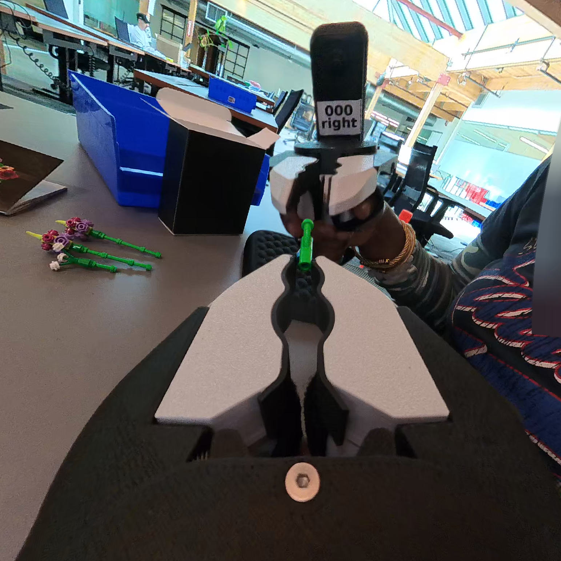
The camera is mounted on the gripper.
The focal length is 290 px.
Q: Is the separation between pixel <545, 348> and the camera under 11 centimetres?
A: no
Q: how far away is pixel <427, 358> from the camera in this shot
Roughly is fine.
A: The camera sees pixel <427, 358> at a depth of 7 centimetres.
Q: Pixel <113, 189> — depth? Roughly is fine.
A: The distance from the camera to pixel <113, 189> is 39 centimetres.
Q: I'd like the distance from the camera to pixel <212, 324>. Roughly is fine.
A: By my estimate, pixel <212, 324> is 9 centimetres from the camera.
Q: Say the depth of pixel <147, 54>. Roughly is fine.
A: From the lens, pixel <147, 54> is about 418 centimetres away.
